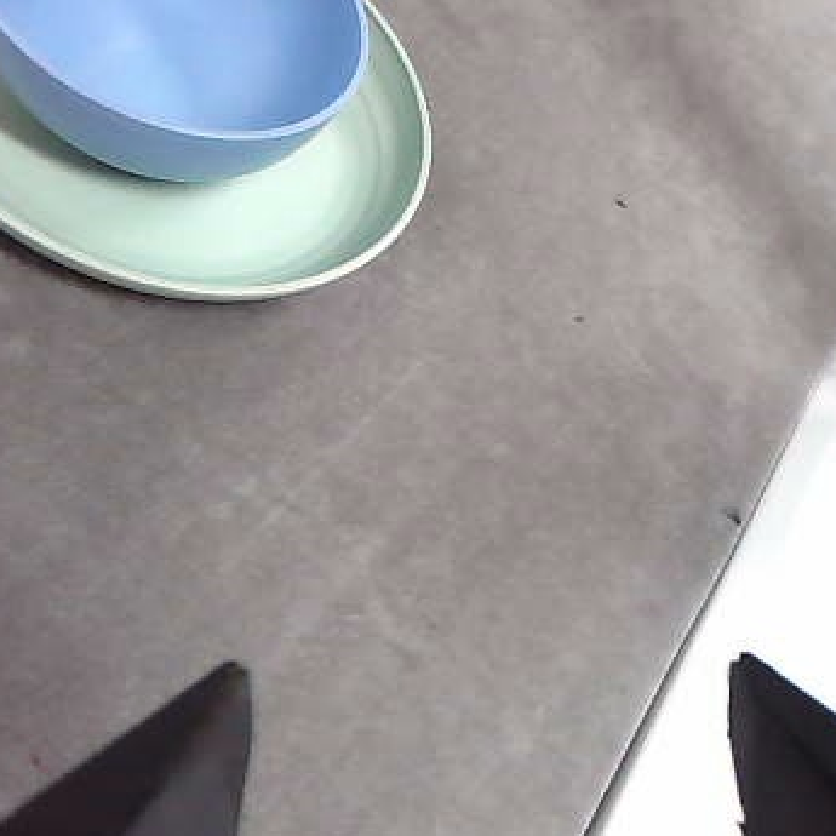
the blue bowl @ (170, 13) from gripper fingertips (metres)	0.38
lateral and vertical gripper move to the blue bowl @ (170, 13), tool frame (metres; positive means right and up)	[-0.13, 0.07]
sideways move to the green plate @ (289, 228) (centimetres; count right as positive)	-8
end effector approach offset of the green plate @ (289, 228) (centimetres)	31
